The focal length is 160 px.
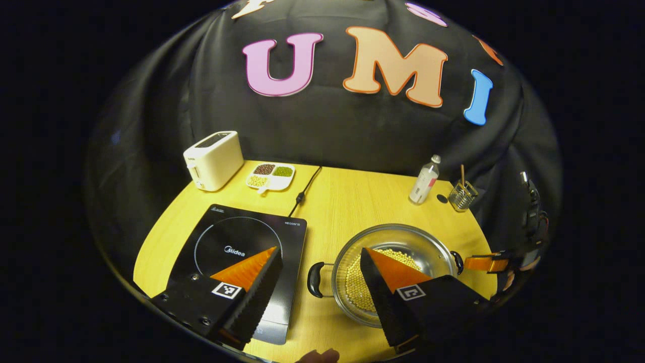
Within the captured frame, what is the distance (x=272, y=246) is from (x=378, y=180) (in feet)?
1.465

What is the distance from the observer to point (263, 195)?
47.9 cm

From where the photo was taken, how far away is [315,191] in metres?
0.507

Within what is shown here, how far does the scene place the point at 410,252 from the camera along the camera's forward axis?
286mm

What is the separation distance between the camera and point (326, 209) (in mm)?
444

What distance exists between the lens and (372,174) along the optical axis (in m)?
0.607

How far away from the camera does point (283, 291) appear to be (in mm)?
214

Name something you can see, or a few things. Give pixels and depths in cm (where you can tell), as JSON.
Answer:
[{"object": "clear bottle", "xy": [425, 180]}, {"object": "cream toaster", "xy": [214, 160], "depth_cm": 42.3}, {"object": "wire basket", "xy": [463, 196]}, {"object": "steel pot", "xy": [425, 251], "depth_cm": 26.5}, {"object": "round desk", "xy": [347, 201], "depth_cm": 47.5}]

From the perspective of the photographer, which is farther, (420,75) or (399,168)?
(399,168)

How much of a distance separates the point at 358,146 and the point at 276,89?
1.234ft

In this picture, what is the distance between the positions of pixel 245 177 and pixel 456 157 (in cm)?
84.0

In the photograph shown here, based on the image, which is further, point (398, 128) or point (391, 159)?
point (391, 159)

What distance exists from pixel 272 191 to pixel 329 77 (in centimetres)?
45.1

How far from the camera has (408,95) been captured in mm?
379

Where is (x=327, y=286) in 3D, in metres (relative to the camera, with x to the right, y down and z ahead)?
(0.009, 0.224, 0.251)

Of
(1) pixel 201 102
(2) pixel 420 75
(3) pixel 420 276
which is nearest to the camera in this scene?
(3) pixel 420 276

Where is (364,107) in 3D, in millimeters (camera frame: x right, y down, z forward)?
(133, -278, 451)

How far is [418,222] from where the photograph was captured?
39.8 centimetres
